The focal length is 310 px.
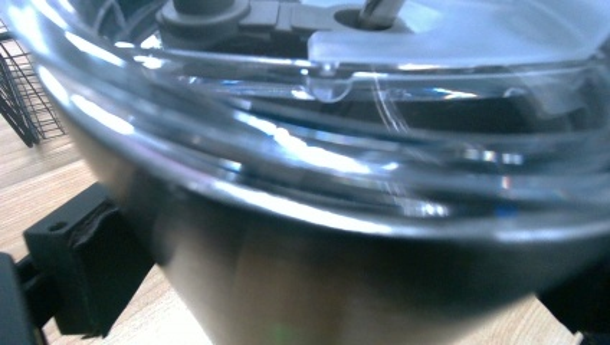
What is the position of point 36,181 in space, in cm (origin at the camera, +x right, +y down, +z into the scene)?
(-18.9, 0.6, 21.8)

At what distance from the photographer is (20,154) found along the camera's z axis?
0.767 ft

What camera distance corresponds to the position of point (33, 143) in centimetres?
23.8

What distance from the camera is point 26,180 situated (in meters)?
0.22

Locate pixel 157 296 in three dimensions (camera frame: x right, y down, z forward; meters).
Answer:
(-0.081, 0.068, 0.170)

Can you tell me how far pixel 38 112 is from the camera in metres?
0.26

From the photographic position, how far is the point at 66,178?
0.22m

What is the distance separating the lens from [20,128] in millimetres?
223

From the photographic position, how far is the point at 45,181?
218 millimetres

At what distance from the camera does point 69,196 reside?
0.21 metres

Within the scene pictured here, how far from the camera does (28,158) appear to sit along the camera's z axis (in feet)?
0.76

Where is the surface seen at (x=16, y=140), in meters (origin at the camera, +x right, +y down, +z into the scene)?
(-0.227, -0.026, 0.244)

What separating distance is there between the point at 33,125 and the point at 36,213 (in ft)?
0.28
